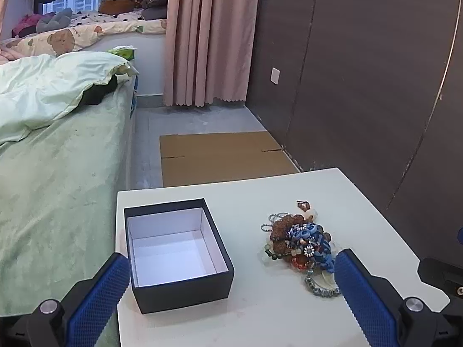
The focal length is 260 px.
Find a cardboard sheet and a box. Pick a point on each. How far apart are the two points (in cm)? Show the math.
Cardboard sheet: pixel (203, 158), depth ~ 133.0 cm
Box: pixel (180, 260), depth ~ 31.5 cm
Gap in the image plane ~ 22.4 cm
Depth gap = 133.0 - 31.5 = 101.5 cm
Total distance = sqrt(gap in the image plane**2 + depth gap**2) = sqrt(22.4**2 + 101.5**2) = 103.9 cm
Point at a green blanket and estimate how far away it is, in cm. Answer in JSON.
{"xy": [19, 223], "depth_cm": 30.8}
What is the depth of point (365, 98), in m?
0.829
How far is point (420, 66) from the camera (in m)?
0.572
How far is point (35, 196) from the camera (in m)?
0.363
